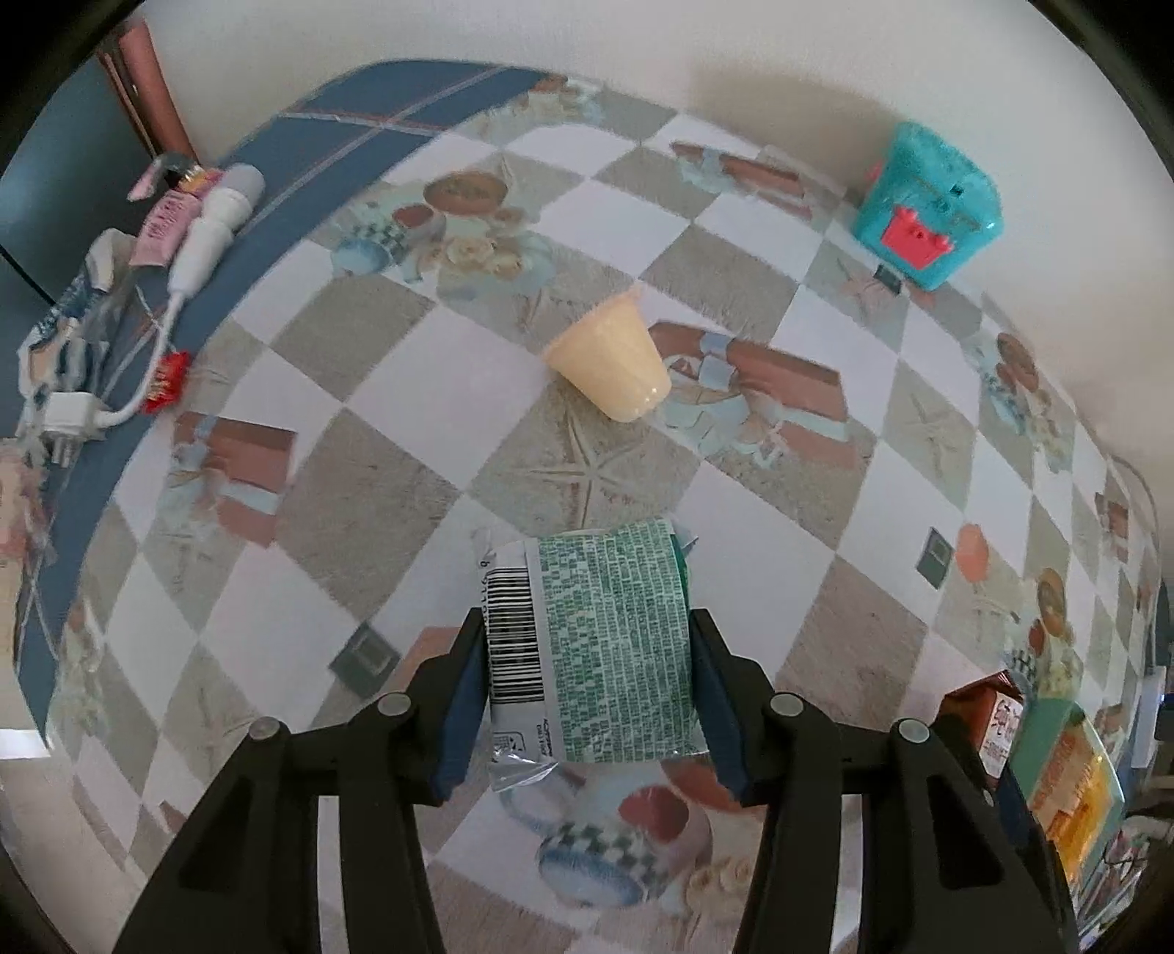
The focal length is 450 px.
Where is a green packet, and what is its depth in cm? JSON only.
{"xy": [585, 614], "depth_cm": 10.4}
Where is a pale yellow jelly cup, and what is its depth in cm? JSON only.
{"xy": [609, 356], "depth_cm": 14.1}
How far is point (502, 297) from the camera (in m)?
0.182
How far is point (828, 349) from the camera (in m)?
0.187
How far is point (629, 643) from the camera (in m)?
0.102
